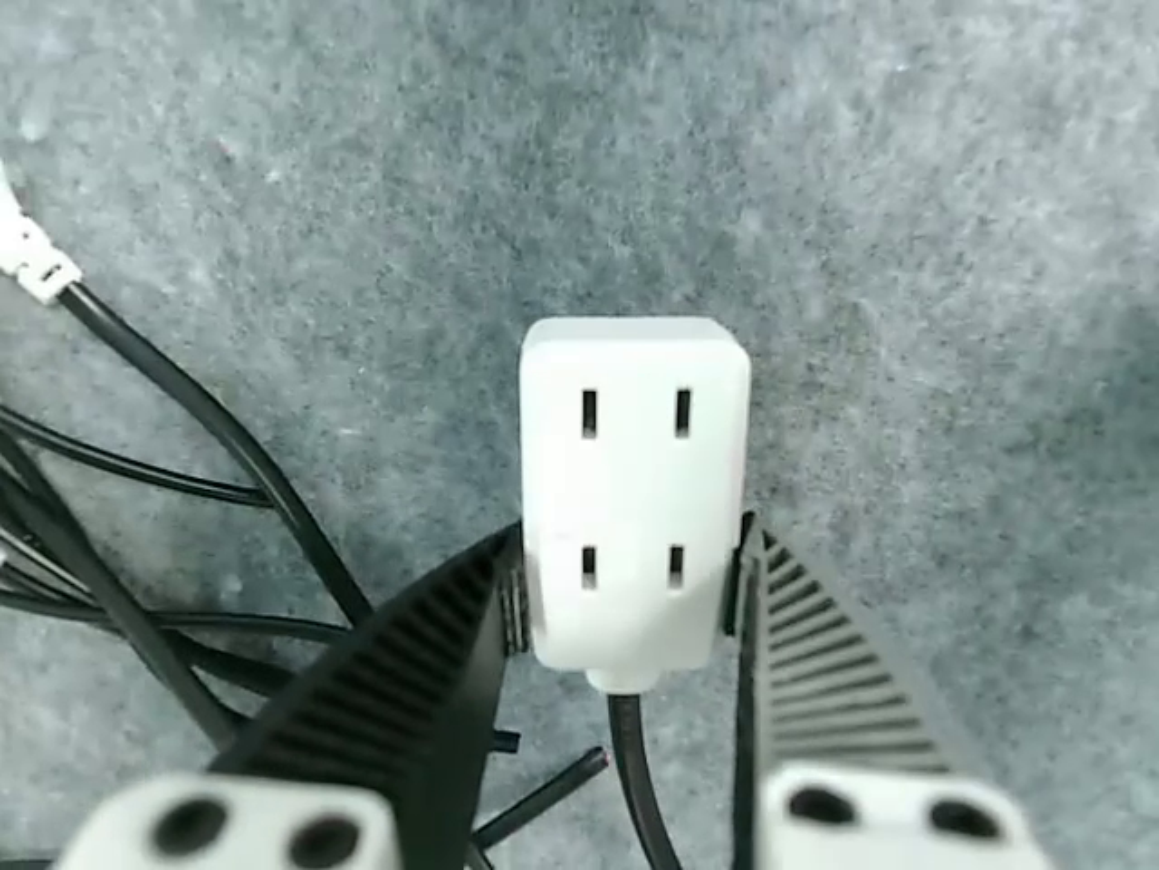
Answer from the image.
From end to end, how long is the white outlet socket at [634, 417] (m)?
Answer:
0.059
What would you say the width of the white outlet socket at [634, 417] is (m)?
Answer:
0.032
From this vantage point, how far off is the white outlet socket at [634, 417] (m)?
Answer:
0.115
